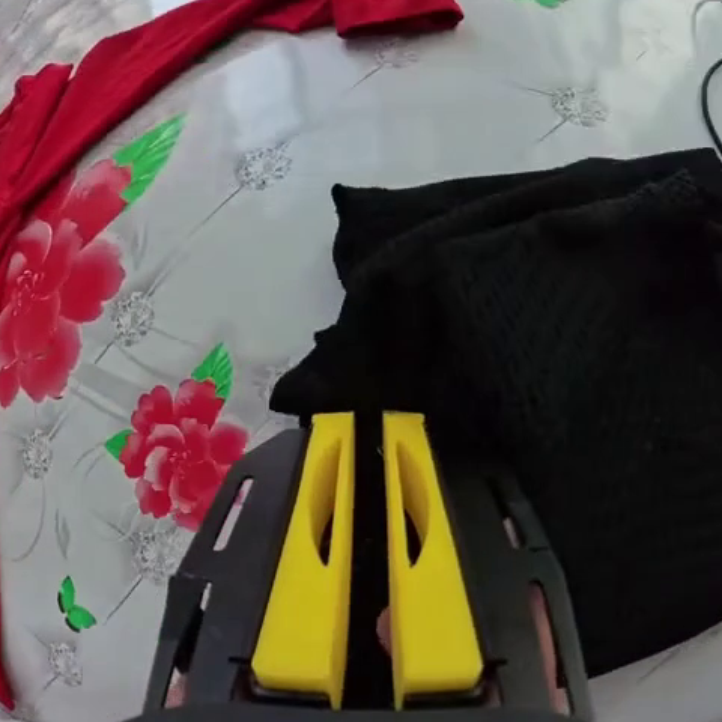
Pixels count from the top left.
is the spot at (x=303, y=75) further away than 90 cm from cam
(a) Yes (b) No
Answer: b
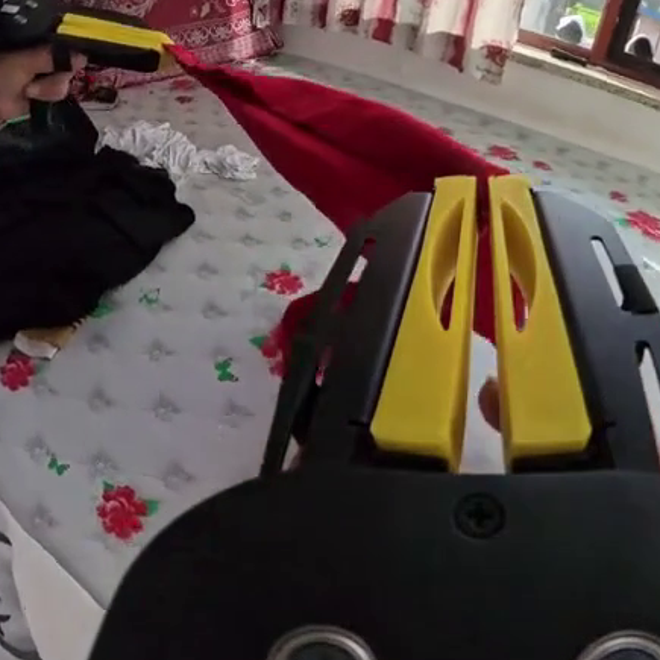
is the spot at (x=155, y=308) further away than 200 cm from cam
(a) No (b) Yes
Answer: a
